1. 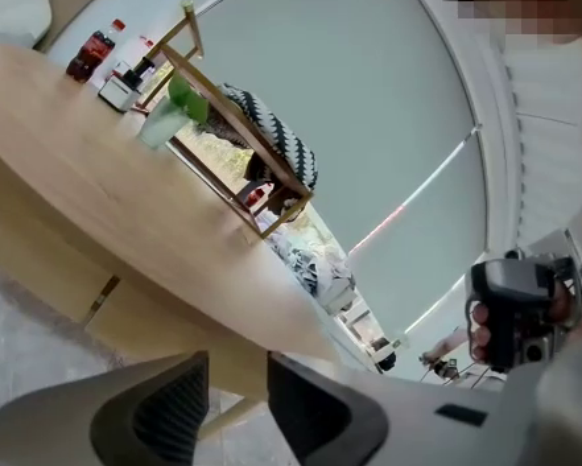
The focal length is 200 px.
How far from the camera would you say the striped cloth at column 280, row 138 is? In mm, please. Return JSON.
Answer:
{"estimate_mm": 543}
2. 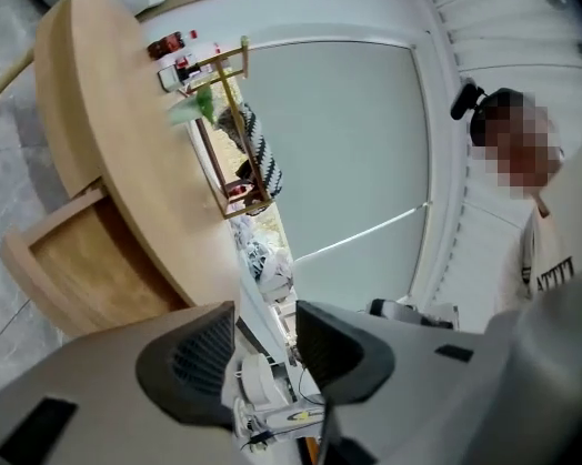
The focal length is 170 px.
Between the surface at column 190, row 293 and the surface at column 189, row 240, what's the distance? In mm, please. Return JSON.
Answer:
{"estimate_mm": 123}
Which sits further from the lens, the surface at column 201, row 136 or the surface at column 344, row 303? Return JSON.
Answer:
{"estimate": "surface at column 344, row 303"}
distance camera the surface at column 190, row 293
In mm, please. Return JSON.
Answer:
{"estimate_mm": 261}
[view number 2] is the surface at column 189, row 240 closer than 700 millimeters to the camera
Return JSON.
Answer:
{"estimate": true}
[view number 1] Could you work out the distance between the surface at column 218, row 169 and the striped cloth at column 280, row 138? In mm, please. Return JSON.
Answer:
{"estimate_mm": 745}
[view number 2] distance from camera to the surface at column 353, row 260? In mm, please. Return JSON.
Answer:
{"estimate_mm": 1832}
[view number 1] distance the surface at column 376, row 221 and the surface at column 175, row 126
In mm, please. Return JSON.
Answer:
{"estimate_mm": 1448}
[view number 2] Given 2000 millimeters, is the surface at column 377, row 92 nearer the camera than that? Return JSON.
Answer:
{"estimate": true}
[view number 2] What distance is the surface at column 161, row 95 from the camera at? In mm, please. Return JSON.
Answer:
{"estimate_mm": 314}
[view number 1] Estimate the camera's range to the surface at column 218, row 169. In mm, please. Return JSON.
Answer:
{"estimate_mm": 1151}
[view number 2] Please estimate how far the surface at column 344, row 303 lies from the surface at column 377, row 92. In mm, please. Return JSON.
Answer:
{"estimate_mm": 2363}
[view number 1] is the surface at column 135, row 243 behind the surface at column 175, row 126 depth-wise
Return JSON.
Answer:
{"estimate": false}
